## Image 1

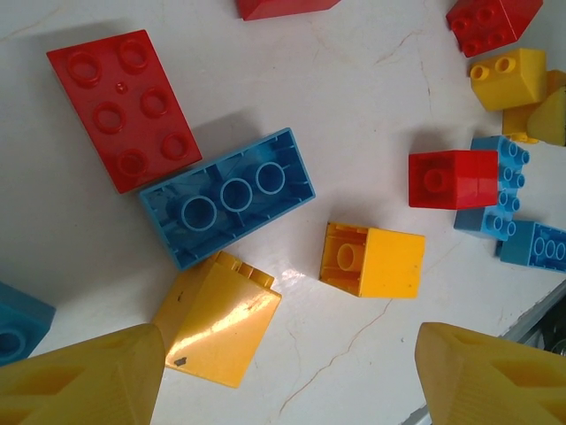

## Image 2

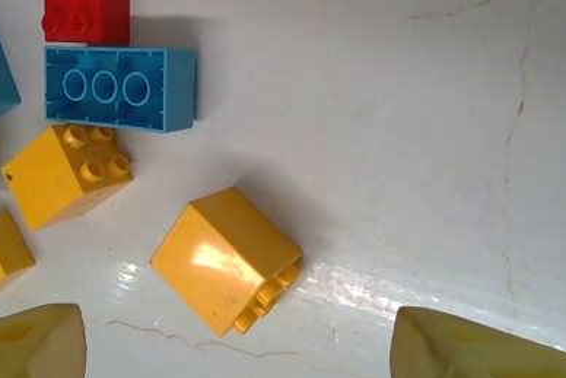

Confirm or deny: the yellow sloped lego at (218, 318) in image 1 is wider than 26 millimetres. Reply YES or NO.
YES
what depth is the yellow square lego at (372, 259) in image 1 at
156 millimetres or so.
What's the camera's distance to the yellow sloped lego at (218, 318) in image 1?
Depth: 123 millimetres.
